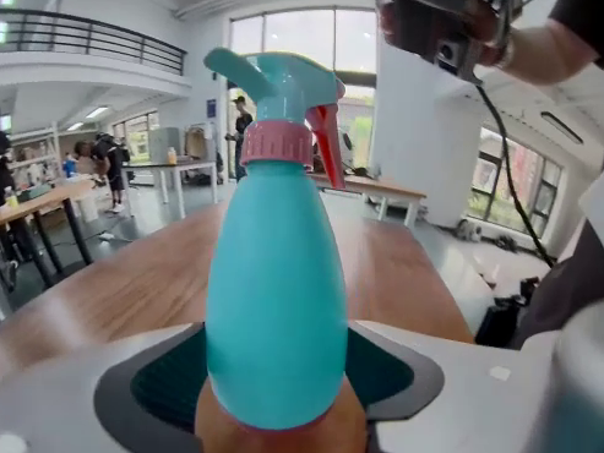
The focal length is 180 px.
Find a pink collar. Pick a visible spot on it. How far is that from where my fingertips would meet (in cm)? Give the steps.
Where the fingertips would meet: at (288, 318), depth ≈ 11.0 cm
Pink collar: at (278, 143), depth ≈ 9.0 cm
Ahead = object depth - fingertip depth = 9.0 - 11.0 = -2.0 cm
Right of the fingertips ≈ -0.7 cm
Down from the fingertips ≈ -9.9 cm
Total distance = √(ahead² + right² + down²) = √((-2.0)² + (-0.7)² + (-9.9)²) = 10.1 cm
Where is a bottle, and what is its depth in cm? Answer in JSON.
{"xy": [278, 282], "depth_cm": 8.0}
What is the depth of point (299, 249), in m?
0.085
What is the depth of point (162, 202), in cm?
302.1
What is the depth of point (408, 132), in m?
2.751
